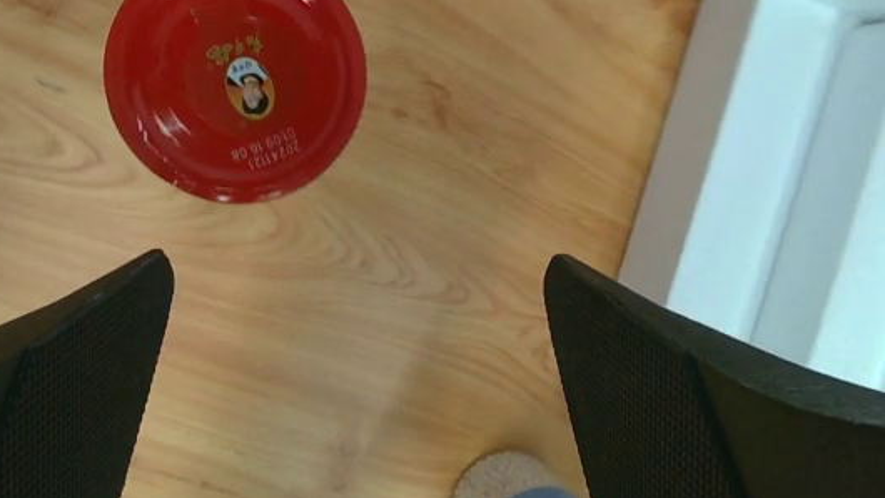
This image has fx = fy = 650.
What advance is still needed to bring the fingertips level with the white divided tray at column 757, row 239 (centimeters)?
About 12.7 centimeters.

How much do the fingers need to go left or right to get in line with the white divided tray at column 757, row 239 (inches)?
8.6 inches to the right.

